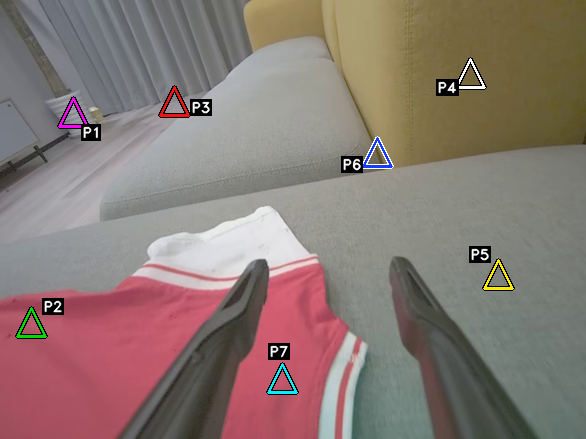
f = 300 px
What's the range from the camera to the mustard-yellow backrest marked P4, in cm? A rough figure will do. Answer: 38 centimetres
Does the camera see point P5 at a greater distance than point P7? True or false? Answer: true
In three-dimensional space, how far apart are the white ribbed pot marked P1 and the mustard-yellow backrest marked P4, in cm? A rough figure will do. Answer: 364 centimetres
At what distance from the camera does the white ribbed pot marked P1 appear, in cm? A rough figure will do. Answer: 309 centimetres
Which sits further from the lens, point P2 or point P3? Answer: point P3
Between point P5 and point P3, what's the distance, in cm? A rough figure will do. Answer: 396 centimetres
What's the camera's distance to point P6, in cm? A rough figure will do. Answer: 61 centimetres
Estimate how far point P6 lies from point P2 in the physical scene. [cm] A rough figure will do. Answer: 57 centimetres
